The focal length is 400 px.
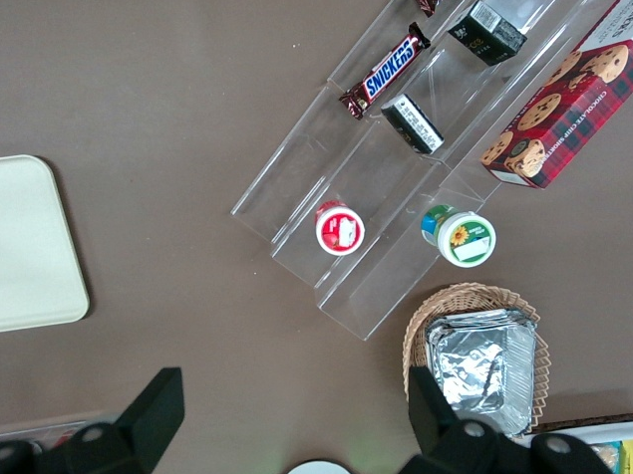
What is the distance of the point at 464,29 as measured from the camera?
41.7 centimetres

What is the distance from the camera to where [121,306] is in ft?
2.010

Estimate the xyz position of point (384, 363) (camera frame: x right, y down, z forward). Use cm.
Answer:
(11.2, 21.0, 65.3)

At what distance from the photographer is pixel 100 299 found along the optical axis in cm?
60.8

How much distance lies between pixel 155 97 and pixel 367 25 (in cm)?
30.3

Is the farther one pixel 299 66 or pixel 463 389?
pixel 463 389

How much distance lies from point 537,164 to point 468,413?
447mm

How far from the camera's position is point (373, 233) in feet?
1.921

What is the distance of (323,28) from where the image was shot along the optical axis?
0.531m

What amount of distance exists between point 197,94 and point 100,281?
31.3 centimetres

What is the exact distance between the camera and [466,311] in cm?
61.3

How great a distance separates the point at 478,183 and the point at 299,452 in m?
0.530

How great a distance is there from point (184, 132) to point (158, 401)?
1.620 feet

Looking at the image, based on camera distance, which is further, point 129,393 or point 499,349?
point 129,393

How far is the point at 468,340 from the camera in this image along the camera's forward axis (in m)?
0.593

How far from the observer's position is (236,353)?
0.637m

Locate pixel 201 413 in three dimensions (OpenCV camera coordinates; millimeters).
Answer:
(-187, 290, 656)

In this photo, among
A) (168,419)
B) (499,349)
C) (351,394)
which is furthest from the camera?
(351,394)

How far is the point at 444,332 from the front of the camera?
1.923 feet

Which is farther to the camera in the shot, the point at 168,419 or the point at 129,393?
the point at 129,393

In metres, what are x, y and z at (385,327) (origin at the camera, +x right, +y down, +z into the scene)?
(0.112, 0.147, 0.641)

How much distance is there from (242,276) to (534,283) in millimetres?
464

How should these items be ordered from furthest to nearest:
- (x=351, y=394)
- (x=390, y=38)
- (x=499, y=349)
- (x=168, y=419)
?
(x=351, y=394) → (x=499, y=349) → (x=390, y=38) → (x=168, y=419)
